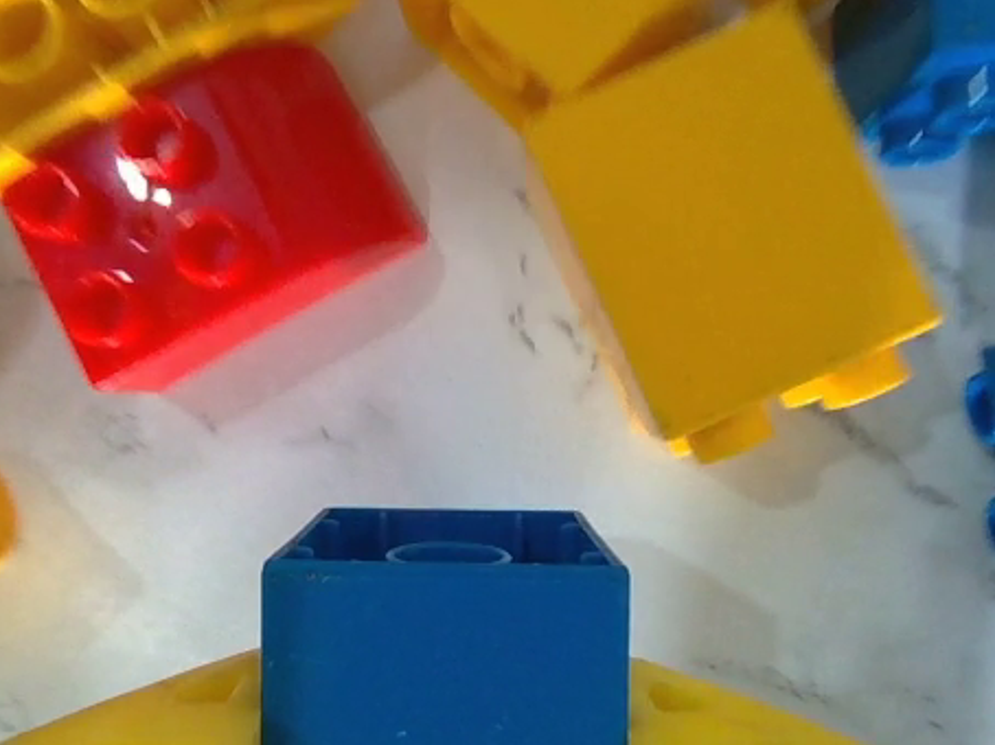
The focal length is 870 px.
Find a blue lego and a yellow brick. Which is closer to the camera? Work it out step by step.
Blue lego: pixel (445, 647), depth ≈ 7.1 cm
Yellow brick: pixel (741, 270), depth ≈ 9.1 cm
Depths: 7.1 < 9.1
Closer: blue lego
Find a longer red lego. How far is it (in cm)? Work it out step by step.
Pixel: (183, 222)
Edges: (51, 297), (365, 121)
Apparent span = √((365 - 51)² + (297 - 121)²) = 360 px
Physical span ≈ 4.9 cm
Depth = focal length × physical span / apparent span = 870 × 4.9 / 360 = 11.8 cm
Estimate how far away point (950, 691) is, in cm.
11.7
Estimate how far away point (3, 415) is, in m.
0.133
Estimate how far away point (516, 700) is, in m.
0.070
